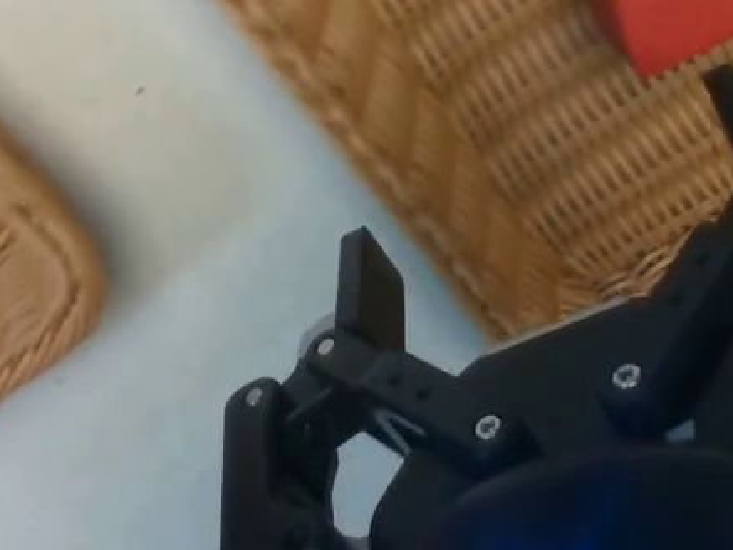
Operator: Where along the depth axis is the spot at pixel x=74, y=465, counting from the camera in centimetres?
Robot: 48.8
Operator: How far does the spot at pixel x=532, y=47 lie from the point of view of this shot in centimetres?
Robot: 36.5
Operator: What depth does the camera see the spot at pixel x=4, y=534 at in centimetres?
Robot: 51.1
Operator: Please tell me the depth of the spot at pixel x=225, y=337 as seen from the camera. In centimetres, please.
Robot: 44.8
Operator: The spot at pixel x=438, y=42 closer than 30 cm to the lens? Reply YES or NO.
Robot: NO
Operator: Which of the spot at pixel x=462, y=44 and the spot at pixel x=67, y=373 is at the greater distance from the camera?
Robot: spot at pixel x=67, y=373
